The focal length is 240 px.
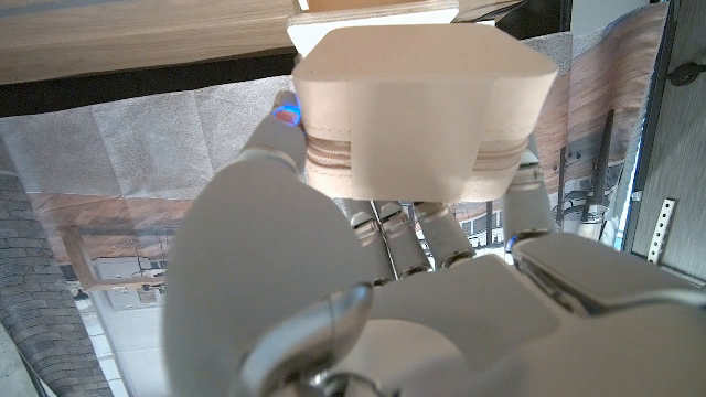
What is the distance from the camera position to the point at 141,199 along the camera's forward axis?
601 mm

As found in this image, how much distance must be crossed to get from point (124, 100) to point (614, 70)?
1.10 meters

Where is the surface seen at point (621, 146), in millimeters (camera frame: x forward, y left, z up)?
(538, -588, 131)

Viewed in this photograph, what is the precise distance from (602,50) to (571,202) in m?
0.33

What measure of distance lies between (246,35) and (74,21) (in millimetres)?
239

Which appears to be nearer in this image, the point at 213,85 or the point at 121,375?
the point at 213,85

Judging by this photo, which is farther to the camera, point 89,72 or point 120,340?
point 120,340

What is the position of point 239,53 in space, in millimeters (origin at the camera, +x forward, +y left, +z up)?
(546, 255, 323)

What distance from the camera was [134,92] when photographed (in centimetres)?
55.9

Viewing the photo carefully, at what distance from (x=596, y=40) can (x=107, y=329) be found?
1440mm

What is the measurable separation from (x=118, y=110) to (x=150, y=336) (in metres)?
0.56

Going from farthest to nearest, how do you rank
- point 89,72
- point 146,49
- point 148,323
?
point 148,323 > point 89,72 > point 146,49

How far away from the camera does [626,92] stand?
0.52 meters

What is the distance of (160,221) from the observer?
0.61m

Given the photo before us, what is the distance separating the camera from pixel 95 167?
58.1 cm

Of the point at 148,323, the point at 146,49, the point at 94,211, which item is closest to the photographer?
the point at 146,49

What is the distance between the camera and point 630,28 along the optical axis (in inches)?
20.33

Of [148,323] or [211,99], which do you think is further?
[148,323]

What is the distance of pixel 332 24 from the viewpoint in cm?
20.9

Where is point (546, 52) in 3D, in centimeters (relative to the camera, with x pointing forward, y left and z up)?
(55.3, -43.5, 33.0)

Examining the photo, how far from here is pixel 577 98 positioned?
2.003 ft

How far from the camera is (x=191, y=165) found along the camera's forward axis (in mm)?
583

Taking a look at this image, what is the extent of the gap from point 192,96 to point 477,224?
74.1 centimetres
